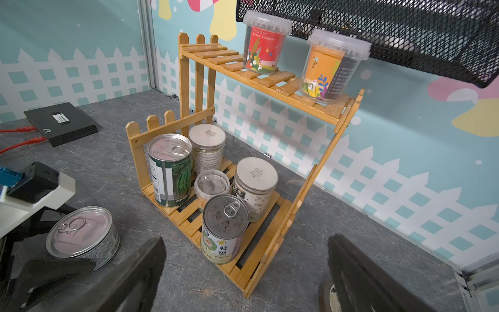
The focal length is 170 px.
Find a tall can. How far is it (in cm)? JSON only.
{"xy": [168, 168], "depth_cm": 29.7}
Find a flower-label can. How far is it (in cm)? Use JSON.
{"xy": [224, 229], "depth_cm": 26.5}
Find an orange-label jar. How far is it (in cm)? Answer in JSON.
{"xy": [334, 67], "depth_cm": 19.3}
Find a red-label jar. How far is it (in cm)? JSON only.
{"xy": [266, 45], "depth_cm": 24.4}
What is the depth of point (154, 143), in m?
0.315
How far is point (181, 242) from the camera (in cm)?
33.7
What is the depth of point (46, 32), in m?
0.497
